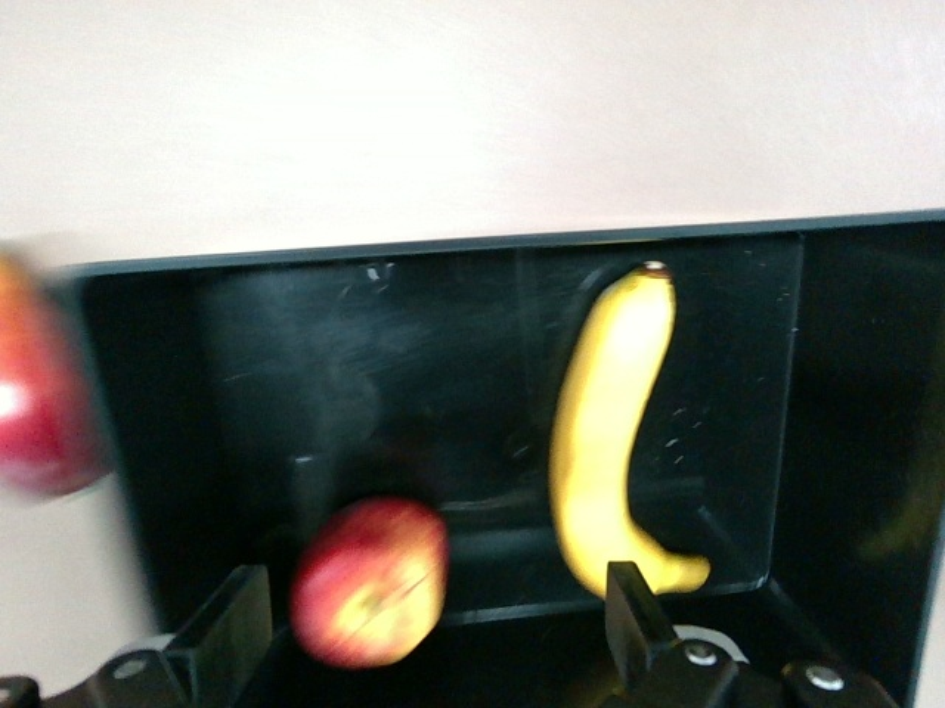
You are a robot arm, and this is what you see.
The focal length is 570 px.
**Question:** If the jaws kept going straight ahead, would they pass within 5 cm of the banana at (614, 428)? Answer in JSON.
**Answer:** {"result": false}

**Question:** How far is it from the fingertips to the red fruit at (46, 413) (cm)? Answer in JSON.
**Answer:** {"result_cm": 19.0}

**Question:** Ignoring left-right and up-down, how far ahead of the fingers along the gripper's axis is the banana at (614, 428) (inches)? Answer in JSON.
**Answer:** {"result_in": 4.6}

